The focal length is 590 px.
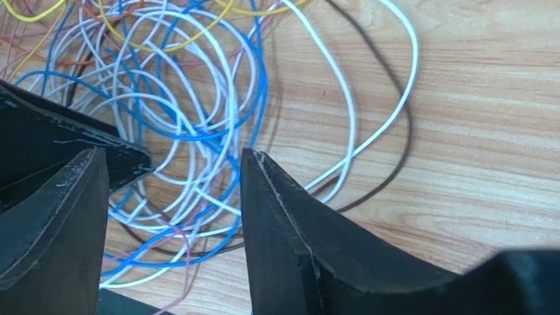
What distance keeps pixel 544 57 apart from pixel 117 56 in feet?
0.695

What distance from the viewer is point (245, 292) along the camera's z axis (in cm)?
29.5

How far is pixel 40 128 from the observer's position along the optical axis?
232mm

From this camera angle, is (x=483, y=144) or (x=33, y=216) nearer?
(x=33, y=216)

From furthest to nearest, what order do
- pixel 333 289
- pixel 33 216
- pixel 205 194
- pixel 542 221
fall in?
1. pixel 205 194
2. pixel 542 221
3. pixel 33 216
4. pixel 333 289

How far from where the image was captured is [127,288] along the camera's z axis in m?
0.311

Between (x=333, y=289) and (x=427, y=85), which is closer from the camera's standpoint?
(x=333, y=289)

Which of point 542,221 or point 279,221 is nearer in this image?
point 279,221

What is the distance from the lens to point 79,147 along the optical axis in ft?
0.818

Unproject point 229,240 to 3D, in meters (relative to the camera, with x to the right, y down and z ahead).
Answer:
(-0.026, 0.041, 0.298)

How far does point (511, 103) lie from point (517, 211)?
0.047m

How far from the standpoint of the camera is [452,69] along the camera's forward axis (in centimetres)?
28.3

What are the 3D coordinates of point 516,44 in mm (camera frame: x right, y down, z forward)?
(103, -51, 278)

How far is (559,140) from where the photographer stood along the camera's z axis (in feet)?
0.891

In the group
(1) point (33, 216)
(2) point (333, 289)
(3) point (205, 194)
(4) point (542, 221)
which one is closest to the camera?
(2) point (333, 289)

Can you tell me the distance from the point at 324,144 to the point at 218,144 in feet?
0.174

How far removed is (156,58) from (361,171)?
0.410 feet

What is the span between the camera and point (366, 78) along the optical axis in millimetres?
292

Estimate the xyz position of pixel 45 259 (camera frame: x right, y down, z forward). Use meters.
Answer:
(-0.033, 0.015, 0.081)

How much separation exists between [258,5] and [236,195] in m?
0.100

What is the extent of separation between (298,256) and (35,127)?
18.1cm

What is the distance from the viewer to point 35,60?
0.339 m

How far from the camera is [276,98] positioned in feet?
0.985
